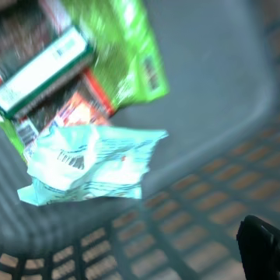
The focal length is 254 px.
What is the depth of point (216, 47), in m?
0.279
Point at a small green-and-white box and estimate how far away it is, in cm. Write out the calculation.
Location: (40, 70)
Opposite edges: (1, 112), (87, 39)
Size in pixels = √((87 - 1)² + (112 - 39)²) = 113 px
Physical size ≈ 8.9 cm
Distance = focal length × physical size / size in pixels = 254 × 8.9 / 113 = 20.0 cm
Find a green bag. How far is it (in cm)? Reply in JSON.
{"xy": [126, 54], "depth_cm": 24.3}
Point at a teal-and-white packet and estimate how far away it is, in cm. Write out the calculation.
Location: (87, 162)
Opposite edges: (27, 166), (150, 161)
Size in pixels = √((150 - 27)² + (166 - 161)²) = 123 px
Physical size ≈ 11.0 cm
Distance = focal length × physical size / size in pixels = 254 × 11.0 / 123 = 22.7 cm
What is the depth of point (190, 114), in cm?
27.7
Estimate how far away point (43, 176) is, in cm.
19.6
